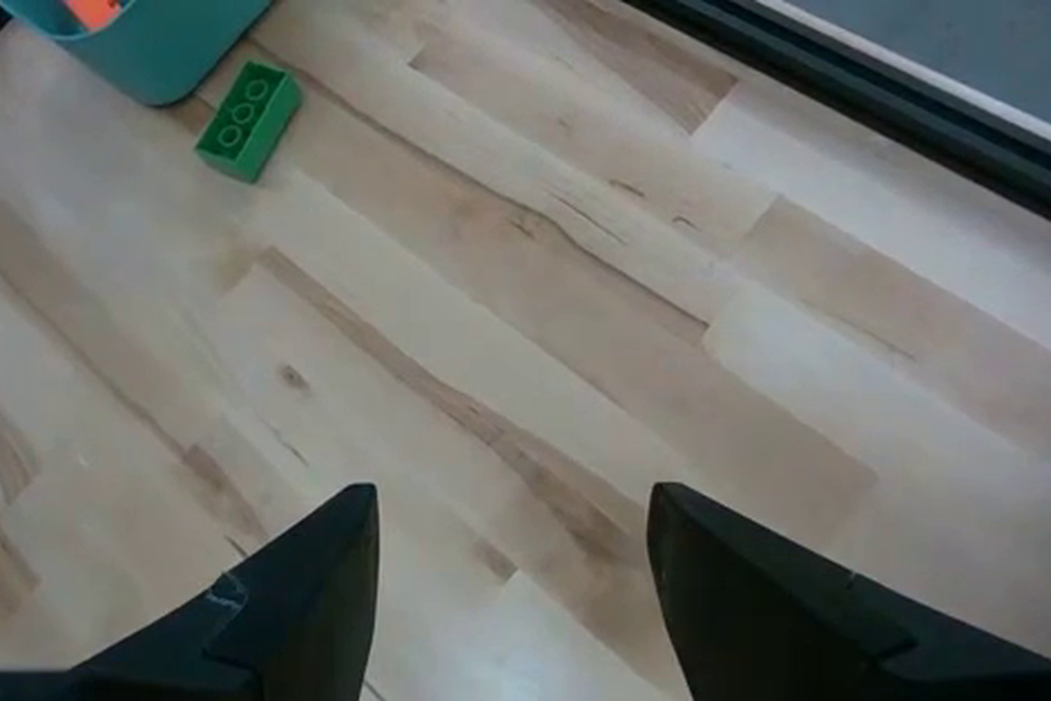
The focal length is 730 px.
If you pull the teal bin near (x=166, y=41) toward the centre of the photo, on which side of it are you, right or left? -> right
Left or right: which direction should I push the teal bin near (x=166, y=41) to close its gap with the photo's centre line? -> right
